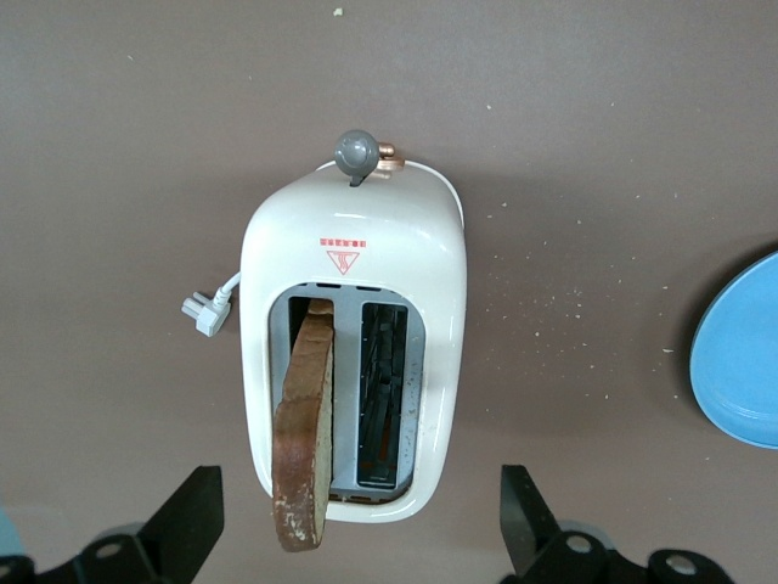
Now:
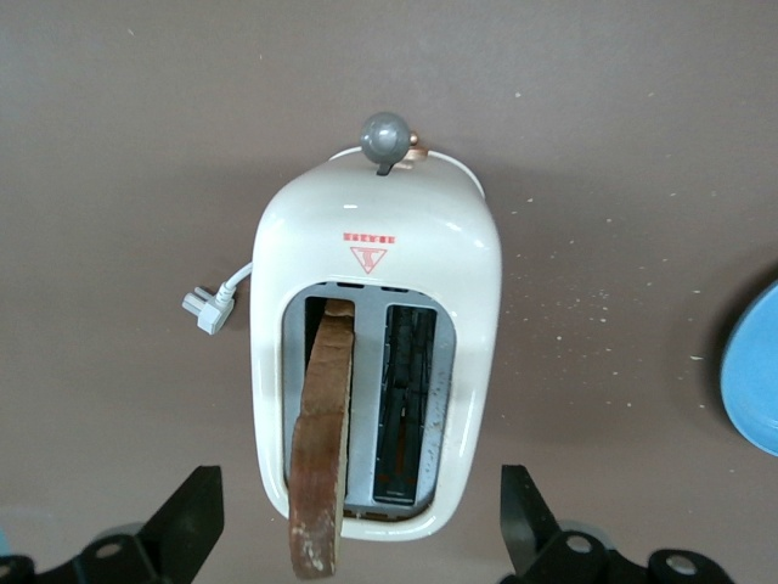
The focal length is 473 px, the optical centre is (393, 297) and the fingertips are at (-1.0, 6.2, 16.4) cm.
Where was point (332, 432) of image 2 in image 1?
[309, 414]
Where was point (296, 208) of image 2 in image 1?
[277, 217]
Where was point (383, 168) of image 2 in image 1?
[355, 180]
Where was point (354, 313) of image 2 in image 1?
[333, 311]
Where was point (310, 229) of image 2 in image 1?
[290, 235]
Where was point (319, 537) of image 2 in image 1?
[299, 508]
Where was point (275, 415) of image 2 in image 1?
[264, 407]
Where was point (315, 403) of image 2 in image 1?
[295, 390]
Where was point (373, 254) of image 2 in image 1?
[347, 257]
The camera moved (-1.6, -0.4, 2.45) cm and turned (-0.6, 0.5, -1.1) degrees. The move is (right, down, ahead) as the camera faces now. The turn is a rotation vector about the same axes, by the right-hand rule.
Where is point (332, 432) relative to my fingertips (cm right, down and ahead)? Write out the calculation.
Match in image 1: (309, 414)
Lens distortion: small
Corrected for the turn = (309, 414) rotated by (0.6, -0.5, 1.1) degrees = (303, 407)
Shift in x = 303 - 332 = -29 px
Pixels from centre = 303 - 393 = -90 px
Depth = (focal length * move right - pixels from centre * move ahead) / shift = (473 * (-1.6) - (-90) * 2.45) / (-29) = (-756.8 - (-220.5)) / (-29) = -536.3 / (-29) = 18.5 cm
Right of the camera = (x - centre x) * depth / focal length = (332 - 393) * 18.5 / 473 = -2.4 cm
Down from the camera = (y - centre y) * depth / focal length = (432 - 297) * 18.5 / 473 = 5.3 cm
Offset = (right, down, depth) - fingertips = (-2.4, 5.3, 18.5) - (-1.0, 6.2, 16.4) = (-1.4, -0.9, 2.1) cm
If I closed now, would that point be between the fingertips? no
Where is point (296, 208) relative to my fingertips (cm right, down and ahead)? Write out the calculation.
Match in image 1: (277, 217)
Lens distortion: small
Corrected for the turn = (277, 217) rotated by (0.6, -0.5, 1.1) degrees = (274, 209)
Shift in x = 274 - 296 = -22 px
Pixels from centre = 274 - 393 = -119 px
Depth = (focal length * move right - pixels from centre * move ahead) / shift = (473 * (-1.6) - (-119) * 2.45) / (-22) = (-756.8 - (-291.55)) / (-22) = -465.25 / (-22) = 21.1 cm
Right of the camera = (x - centre x) * depth / focal length = (296 - 393) * 21.1 / 473 = -4.3 cm
Down from the camera = (y - centre y) * depth / focal length = (208 - 297) * 21.1 / 473 = -4.0 cm
Offset = (right, down, depth) - fingertips = (-4.3, -4.0, 21.1) - (-1.0, 6.2, 16.4) = (-3.3, -10.2, 4.7) cm
If I closed now, would that point be between the fingertips? no
